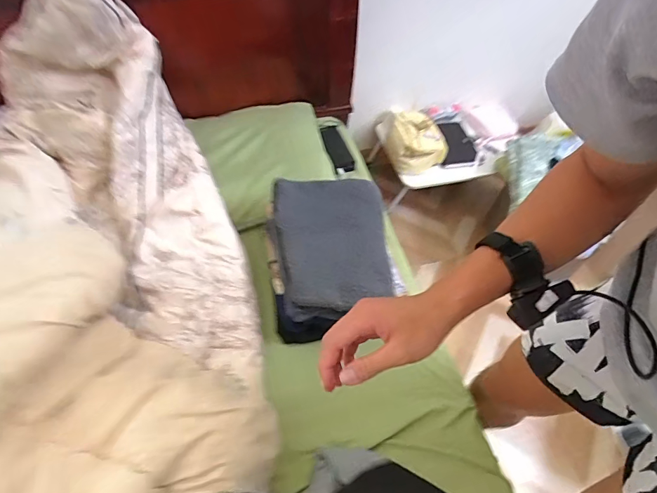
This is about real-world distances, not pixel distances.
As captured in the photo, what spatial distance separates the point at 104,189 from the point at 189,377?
0.561m

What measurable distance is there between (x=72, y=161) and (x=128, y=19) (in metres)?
0.362

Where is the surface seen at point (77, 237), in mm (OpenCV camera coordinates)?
(-488, -17, 786)

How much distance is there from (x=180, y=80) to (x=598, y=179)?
1148mm

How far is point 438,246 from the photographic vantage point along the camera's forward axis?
183.7cm

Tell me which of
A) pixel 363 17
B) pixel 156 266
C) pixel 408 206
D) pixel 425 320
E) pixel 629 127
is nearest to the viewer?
pixel 629 127

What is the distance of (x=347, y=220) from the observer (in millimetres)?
934

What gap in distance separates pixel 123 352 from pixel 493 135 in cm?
168.8

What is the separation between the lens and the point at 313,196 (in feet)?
3.094

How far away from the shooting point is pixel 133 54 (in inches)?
37.86

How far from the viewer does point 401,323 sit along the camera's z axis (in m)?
0.407

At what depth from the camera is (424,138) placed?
5.105 feet

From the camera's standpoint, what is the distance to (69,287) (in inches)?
27.26

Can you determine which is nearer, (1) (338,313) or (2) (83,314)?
(2) (83,314)

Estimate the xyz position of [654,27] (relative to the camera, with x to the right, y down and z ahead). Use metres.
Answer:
(0.187, -0.125, 0.232)

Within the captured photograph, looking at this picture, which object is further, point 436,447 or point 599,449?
point 599,449

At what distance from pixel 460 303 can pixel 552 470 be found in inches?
44.36

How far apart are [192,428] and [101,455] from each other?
0.139m

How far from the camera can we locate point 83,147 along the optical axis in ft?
3.123

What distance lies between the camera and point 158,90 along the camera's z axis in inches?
41.40

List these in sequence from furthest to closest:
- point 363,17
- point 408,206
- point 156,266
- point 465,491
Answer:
point 408,206
point 363,17
point 156,266
point 465,491

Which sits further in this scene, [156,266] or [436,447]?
[156,266]

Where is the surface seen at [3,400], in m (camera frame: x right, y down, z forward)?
(-0.464, 0.220, 0.578)
